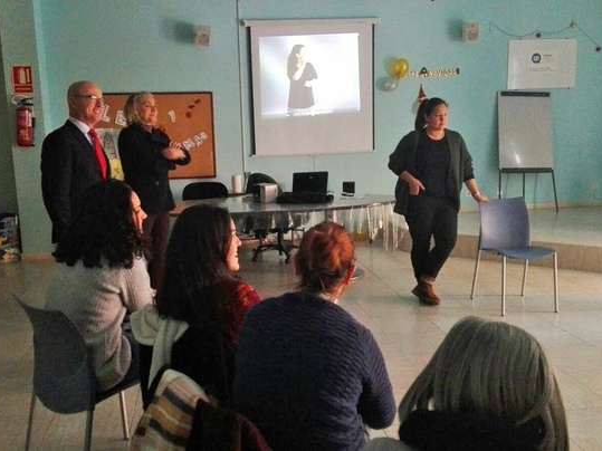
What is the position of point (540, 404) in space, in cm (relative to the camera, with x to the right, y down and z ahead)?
(40, 30, 100)

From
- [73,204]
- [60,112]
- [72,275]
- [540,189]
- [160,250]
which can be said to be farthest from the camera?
[540,189]

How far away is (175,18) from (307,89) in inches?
61.4

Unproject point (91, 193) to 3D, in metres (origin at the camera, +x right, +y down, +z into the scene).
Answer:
(-0.71, -0.11, 2.00)

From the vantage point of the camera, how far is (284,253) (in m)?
5.80

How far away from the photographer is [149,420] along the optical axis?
1.14m

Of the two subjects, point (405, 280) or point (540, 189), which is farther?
point (540, 189)

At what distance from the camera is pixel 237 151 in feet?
21.1

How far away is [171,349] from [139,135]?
2268 mm

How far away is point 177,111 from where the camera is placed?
621 cm

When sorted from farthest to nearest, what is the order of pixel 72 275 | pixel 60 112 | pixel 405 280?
pixel 60 112, pixel 405 280, pixel 72 275

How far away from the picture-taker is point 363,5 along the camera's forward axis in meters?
6.42

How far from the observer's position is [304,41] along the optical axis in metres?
6.35

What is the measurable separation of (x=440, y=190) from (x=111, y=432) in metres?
2.62

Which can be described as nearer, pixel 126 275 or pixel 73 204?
pixel 126 275

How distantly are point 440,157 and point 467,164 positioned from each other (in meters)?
0.28

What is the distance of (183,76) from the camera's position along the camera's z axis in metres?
6.19

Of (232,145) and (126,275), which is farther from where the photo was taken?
(232,145)

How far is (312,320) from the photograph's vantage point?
1.35 m

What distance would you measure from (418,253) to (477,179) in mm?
3164

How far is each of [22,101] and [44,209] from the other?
1051 mm

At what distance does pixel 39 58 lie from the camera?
5670 millimetres

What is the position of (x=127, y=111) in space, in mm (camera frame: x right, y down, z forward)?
(-1072, -709, 3648)
